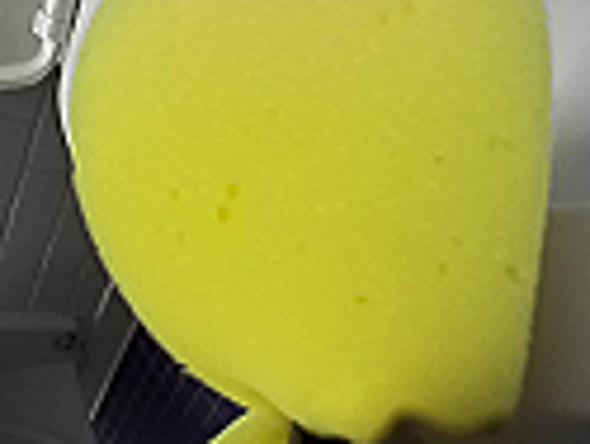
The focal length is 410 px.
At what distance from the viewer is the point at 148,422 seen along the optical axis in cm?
94.4

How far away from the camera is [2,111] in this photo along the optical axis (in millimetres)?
600

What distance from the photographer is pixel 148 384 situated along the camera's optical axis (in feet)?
3.121

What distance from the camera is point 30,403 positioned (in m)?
0.793

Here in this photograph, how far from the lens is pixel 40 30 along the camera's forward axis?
1.049 feet

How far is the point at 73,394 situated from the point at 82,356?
0.114 metres

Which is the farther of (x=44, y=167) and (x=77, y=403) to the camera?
(x=77, y=403)

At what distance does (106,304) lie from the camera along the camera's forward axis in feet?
3.070

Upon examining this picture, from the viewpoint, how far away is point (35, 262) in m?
0.765

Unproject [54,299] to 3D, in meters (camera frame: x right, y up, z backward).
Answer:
(-0.504, -0.163, -0.838)

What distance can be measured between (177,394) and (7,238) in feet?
1.527

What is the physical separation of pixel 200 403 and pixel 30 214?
1.611ft

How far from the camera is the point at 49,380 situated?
2.800 ft

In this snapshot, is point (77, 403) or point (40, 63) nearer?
point (40, 63)

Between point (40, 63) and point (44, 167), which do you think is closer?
point (40, 63)

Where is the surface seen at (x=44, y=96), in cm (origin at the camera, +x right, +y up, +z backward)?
(-39.0, 19.5, -62.6)

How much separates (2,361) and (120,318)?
0.826ft

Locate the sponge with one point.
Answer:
(318, 200)
